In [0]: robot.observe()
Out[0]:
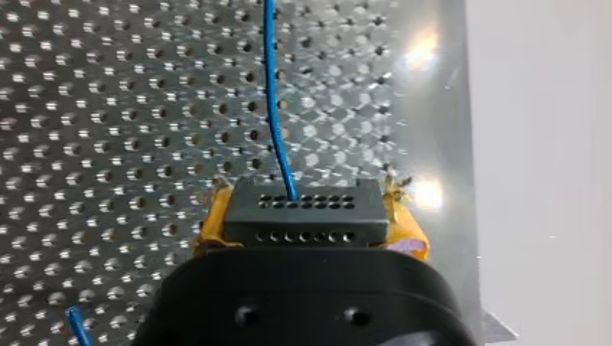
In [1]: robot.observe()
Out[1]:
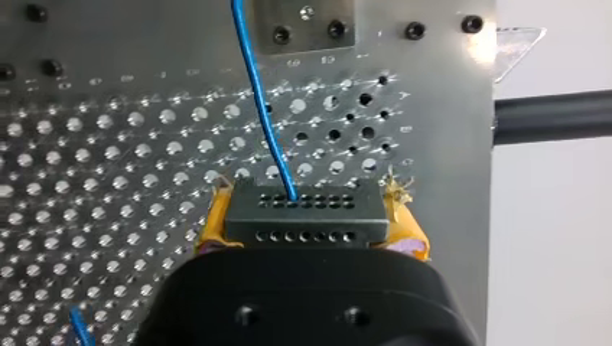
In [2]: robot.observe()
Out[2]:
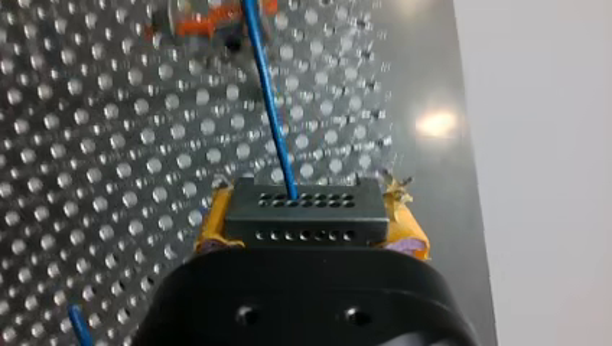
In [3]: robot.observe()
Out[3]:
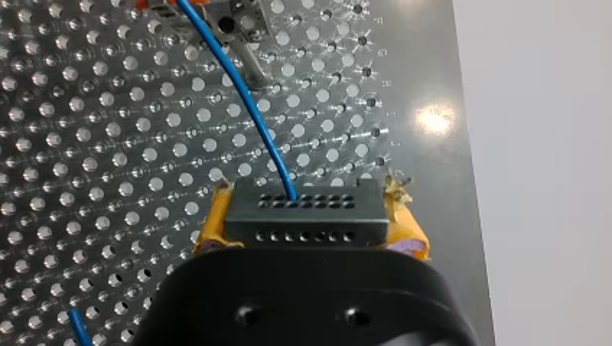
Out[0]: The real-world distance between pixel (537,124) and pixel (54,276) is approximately 36 centimeters.
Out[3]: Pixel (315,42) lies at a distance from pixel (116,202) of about 18 centimeters.
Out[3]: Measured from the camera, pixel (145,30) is 29 centimeters away.
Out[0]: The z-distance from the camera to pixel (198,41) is 31 centimeters.
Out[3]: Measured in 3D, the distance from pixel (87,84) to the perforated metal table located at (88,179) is 6 centimeters.
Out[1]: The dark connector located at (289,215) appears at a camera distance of 11 centimeters.
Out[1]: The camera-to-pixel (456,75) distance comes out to 27 centimeters.
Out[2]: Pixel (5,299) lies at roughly 30 centimeters from the camera.
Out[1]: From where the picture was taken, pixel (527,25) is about 27 centimeters away.
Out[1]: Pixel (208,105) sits 27 centimeters from the camera.
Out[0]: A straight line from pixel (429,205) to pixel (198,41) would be 20 centimeters long.
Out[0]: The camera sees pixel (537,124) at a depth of 33 centimeters.
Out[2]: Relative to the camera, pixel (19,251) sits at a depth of 30 centimeters.
